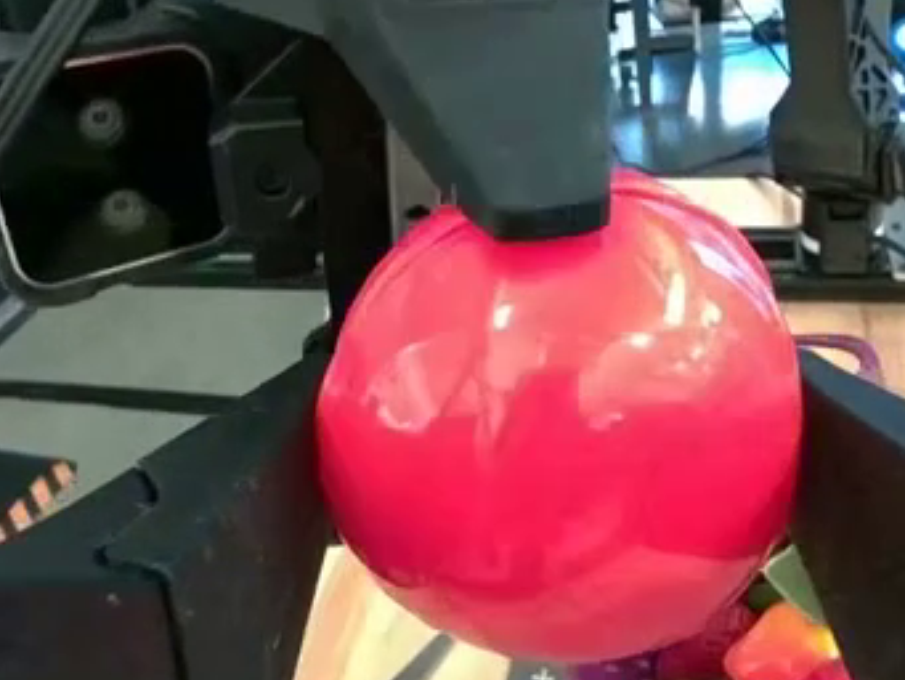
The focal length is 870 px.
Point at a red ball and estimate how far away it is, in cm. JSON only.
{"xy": [561, 399], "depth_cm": 8.1}
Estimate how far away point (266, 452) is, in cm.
7.9
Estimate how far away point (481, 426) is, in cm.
8.1
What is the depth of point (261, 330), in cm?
225.0
